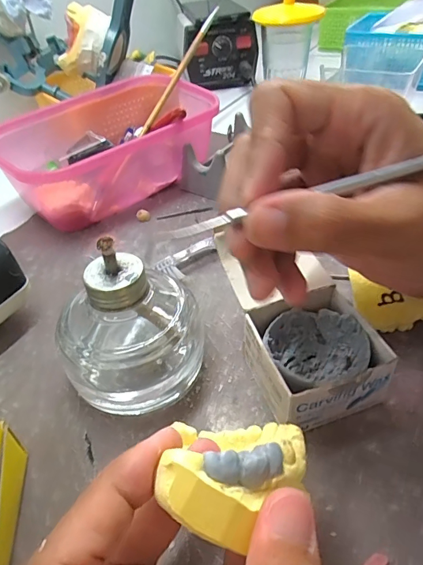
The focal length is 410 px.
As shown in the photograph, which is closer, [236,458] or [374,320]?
[236,458]

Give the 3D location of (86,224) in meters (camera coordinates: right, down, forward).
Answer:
(-0.104, -0.048, 0.340)

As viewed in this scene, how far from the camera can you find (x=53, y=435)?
20.5 centimetres

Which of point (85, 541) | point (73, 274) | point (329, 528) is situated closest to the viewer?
point (85, 541)

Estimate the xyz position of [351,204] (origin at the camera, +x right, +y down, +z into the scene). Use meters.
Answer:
(0.047, -0.026, 0.139)

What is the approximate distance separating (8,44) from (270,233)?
0.44 m

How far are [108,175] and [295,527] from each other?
28.3 centimetres

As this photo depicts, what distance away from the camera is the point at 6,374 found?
23.4cm

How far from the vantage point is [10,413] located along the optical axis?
0.22 m

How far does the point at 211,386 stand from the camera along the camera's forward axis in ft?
0.72

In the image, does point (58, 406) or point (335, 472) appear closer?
point (335, 472)

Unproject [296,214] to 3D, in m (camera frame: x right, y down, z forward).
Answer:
(0.028, -0.023, 0.138)

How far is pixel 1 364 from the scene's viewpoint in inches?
9.48

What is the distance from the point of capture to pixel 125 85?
0.41m

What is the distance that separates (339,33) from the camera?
2.277 ft

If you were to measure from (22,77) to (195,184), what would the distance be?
244 millimetres

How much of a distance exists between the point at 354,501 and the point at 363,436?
3.1 centimetres

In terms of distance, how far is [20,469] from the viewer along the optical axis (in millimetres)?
189

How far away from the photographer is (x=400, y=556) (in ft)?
0.52

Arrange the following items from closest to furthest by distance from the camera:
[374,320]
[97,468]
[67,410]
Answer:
[97,468] < [67,410] < [374,320]

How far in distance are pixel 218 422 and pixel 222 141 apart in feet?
1.20

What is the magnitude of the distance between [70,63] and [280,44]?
10.43 inches
